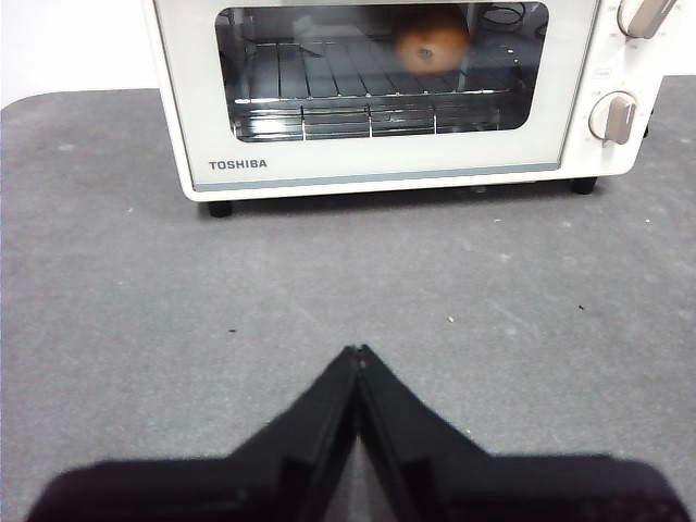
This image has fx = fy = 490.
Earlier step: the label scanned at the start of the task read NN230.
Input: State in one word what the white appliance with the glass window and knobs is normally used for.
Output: Toasting
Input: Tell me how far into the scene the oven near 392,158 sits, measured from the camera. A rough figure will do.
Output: Around 382mm.
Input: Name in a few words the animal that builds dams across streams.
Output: The beaver
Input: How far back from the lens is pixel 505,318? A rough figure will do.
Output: Around 307mm.
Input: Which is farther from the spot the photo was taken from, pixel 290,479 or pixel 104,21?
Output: Pixel 104,21.
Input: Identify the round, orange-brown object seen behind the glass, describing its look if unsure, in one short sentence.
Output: It is a round, orange-brown object that looks like a fruit or a bread roll.
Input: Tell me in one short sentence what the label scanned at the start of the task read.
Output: The label read NN230.
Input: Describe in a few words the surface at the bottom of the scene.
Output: A speckled dark grey surface
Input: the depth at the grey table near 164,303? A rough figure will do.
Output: Around 320mm.
